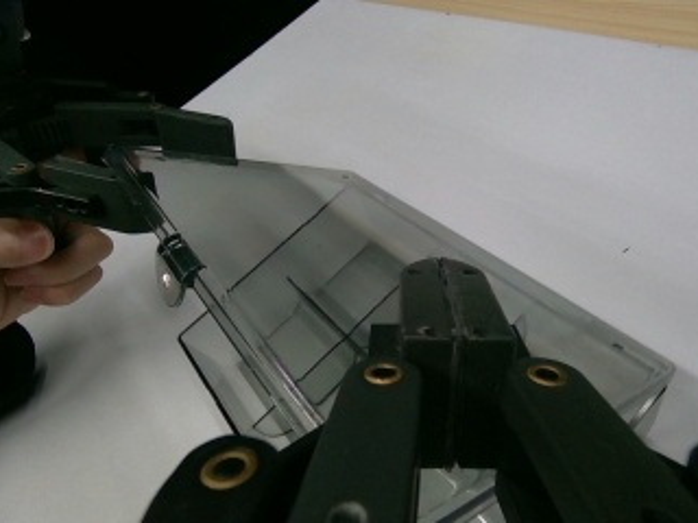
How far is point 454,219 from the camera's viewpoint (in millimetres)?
284

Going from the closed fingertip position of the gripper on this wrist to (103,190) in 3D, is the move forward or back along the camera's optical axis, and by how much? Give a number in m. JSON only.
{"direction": "forward", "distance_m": 0.071}

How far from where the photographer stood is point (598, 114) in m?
0.29

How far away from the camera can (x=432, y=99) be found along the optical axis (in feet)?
1.20

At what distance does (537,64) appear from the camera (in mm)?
343

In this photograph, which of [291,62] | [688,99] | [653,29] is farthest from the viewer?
[291,62]

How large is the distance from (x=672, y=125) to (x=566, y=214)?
0.288ft

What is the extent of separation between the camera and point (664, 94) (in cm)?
27.7

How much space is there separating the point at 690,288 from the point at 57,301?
318 mm

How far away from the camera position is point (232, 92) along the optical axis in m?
0.52

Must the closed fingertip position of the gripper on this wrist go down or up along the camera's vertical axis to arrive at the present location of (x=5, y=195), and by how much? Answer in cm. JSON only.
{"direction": "up", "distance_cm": 3.1}

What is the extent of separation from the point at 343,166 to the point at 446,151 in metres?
0.08

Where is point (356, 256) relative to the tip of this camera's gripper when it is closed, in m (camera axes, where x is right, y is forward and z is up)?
(-0.013, 0.183, 0.010)

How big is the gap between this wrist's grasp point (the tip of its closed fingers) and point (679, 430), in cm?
13.9

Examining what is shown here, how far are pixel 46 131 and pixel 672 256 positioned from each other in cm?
30.4

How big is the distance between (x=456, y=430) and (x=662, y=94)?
0.30 meters

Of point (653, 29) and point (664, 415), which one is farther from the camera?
point (653, 29)

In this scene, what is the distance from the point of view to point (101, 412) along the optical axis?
0.30 meters

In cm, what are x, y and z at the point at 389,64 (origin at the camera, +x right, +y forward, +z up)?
(3.7, 42.6, 17.9)

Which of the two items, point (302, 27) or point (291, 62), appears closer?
point (291, 62)

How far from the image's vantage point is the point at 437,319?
8.1cm

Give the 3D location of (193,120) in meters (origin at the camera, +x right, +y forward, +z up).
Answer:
(-0.075, 0.236, 0.068)

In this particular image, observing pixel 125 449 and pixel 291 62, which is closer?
pixel 125 449

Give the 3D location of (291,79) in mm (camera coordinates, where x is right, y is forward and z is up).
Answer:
(-57, 480, 182)

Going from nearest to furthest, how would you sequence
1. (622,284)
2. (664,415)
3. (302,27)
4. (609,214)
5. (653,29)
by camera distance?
(664,415), (622,284), (609,214), (653,29), (302,27)

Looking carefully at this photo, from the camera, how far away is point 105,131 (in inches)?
9.51
